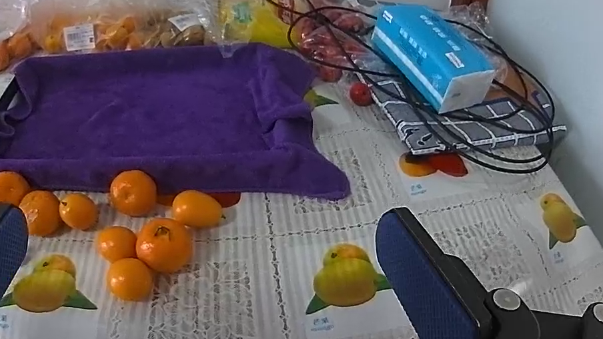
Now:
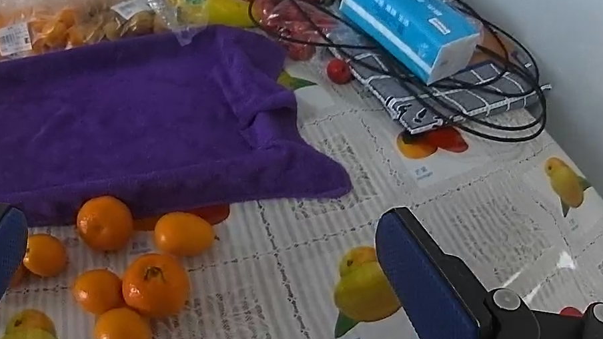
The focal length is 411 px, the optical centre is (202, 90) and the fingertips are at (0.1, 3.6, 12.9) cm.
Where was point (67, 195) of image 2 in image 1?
[105, 166]
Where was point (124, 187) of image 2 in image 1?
[153, 165]
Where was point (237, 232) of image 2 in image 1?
[242, 216]
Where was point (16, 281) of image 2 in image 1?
[51, 232]
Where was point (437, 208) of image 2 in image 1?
[424, 222]
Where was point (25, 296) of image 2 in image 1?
[56, 244]
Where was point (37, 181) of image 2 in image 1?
[84, 154]
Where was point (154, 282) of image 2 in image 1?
[162, 239]
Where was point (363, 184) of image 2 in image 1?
[361, 192]
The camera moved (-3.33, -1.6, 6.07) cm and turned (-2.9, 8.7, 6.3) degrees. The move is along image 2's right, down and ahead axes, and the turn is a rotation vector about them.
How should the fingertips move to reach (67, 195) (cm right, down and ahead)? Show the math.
Match in image 1: (105, 166)
Lens distortion: too large to triangulate
Estimated depth ≈ 28.9 cm
Right of the camera ≈ -10.1 cm
Down from the camera ≈ 7.8 cm
From the fingertips = (right, down, depth) - fingertips = (-10.1, 7.8, 28.9) - (0.1, 3.6, 12.9) = (-10.2, 4.2, 16.0) cm
Is that point where the fingertips would close? no
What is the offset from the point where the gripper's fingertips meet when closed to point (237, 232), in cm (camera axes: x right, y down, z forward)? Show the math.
Match in image 1: (242, 216)
Lens distortion: small
With the camera's turn undone = (242, 216) rotated by (2.9, -8.7, -6.3) degrees = (192, 191)
Shift in x = 192 - 237 = -45 px
Pixels from centre = 192 - 202 = -10 px
Depth = (focal length * move right - pixels from centre * move ahead) / shift = (411 * (-3.33) - (-10) * 6.07) / (-45) = (-1368.63 - (-60.7)) / (-45) = -1307.93 / (-45) = 29.1 cm
Right of the camera ≈ 2.6 cm
Down from the camera ≈ 10.5 cm
From the fingertips = (right, down, depth) - fingertips = (2.6, 10.5, 29.1) - (0.1, 3.6, 12.9) = (2.5, 6.9, 16.2) cm
Is that point where the fingertips would close? no
